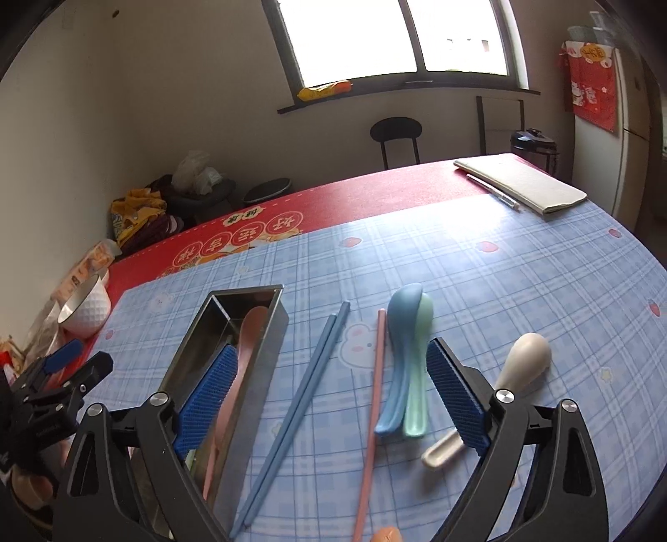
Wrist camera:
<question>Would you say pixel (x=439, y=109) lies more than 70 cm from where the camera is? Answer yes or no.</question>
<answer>yes</answer>
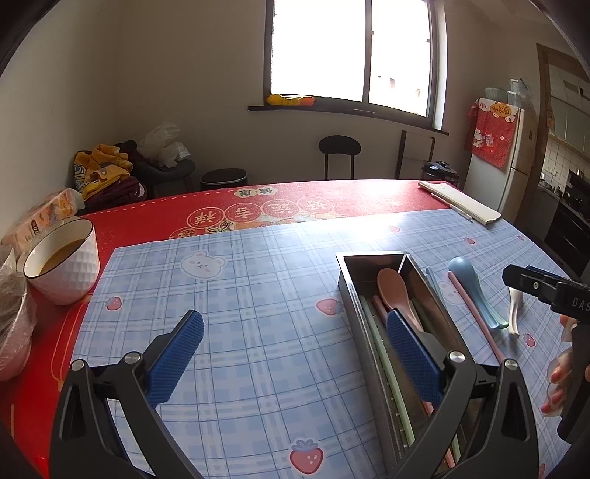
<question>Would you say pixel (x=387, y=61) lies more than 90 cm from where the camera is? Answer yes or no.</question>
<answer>yes</answer>
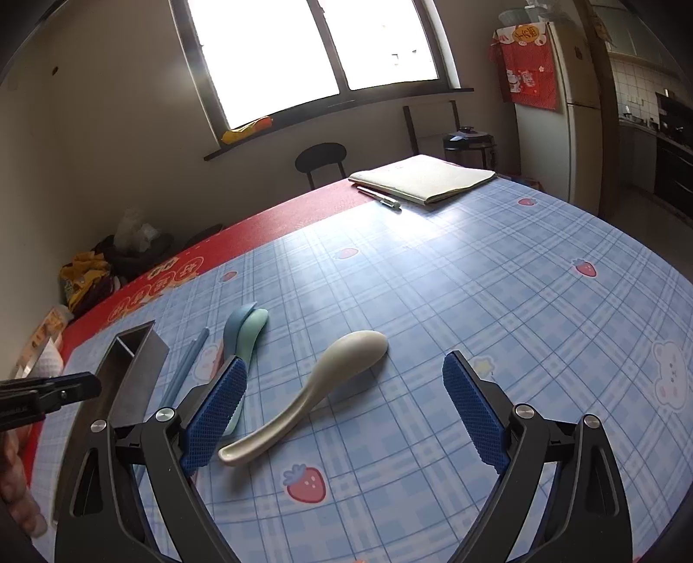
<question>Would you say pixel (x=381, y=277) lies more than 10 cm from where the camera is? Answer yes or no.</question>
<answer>yes</answer>
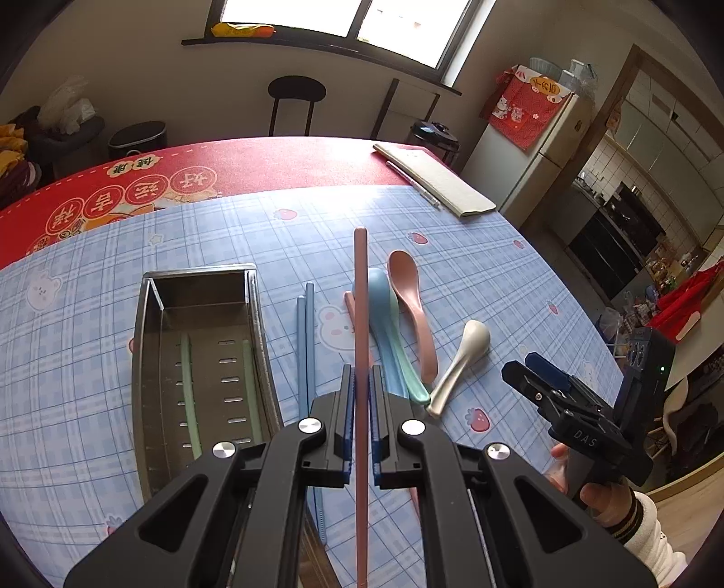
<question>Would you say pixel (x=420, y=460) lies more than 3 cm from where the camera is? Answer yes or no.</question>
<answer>yes</answer>
